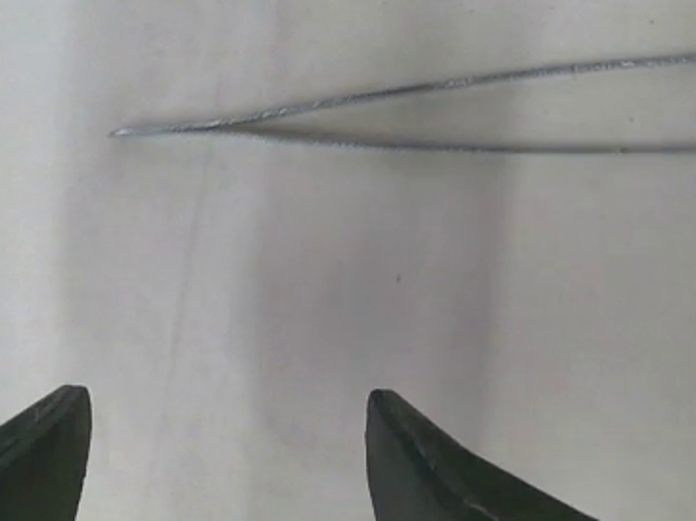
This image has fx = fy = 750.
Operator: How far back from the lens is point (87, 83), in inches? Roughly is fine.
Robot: That's 8 inches.
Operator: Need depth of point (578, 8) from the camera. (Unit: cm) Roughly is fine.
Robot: Looks like 18 centimetres.
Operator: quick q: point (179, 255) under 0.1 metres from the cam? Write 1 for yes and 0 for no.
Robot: 0
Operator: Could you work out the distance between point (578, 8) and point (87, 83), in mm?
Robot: Straight line: 120 millimetres.
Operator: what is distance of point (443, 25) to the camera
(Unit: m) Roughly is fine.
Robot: I'd estimate 0.18 metres.
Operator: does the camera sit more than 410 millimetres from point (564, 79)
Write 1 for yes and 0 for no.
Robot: 0
